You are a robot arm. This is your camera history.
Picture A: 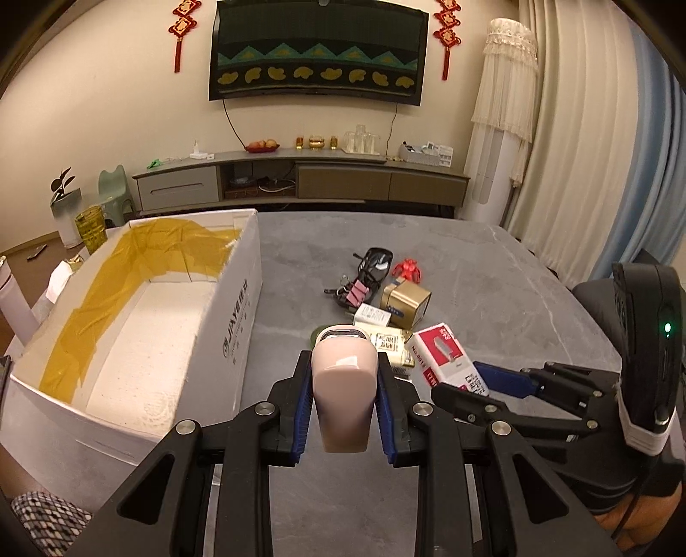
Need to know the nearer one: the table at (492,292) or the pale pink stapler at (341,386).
the pale pink stapler
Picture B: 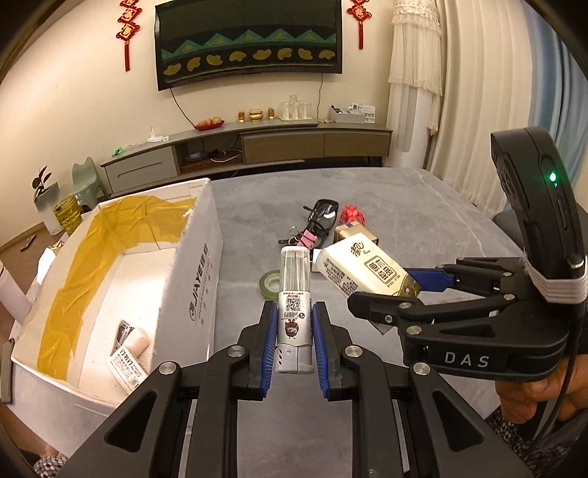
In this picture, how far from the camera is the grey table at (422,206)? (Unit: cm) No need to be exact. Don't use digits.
forty-eight centimetres
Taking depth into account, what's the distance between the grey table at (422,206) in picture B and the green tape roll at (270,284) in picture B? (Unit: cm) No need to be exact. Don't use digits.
forty-two centimetres
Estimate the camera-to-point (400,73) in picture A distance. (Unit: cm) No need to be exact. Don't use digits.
one hundred twenty-nine centimetres
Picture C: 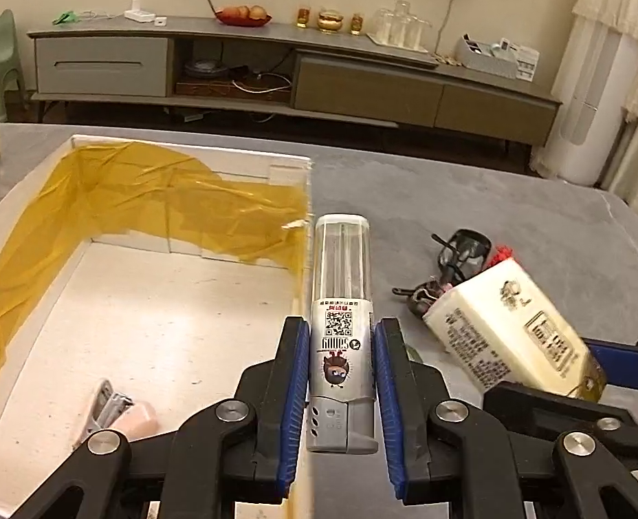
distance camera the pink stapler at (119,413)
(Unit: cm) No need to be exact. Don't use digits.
twenty-five centimetres
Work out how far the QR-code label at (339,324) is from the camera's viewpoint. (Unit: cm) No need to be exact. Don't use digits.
twelve centimetres
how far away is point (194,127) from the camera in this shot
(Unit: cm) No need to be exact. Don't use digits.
one hundred sixty-eight centimetres
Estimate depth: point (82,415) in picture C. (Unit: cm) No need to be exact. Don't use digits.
twenty-four centimetres
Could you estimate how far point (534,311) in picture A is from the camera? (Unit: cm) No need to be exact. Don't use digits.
forty centimetres
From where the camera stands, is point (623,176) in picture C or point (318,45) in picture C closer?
point (318,45) in picture C
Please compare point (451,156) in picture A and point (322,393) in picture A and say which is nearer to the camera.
point (322,393) in picture A
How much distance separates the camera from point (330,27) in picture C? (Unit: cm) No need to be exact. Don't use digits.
one hundred sixty-two centimetres
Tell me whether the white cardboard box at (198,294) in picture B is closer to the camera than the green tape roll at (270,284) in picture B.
yes
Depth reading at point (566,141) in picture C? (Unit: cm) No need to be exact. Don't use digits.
one hundred sixty-six centimetres
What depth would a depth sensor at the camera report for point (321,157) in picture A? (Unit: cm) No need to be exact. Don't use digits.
one hundred forty-three centimetres
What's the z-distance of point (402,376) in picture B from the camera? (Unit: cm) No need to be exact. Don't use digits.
seven centimetres
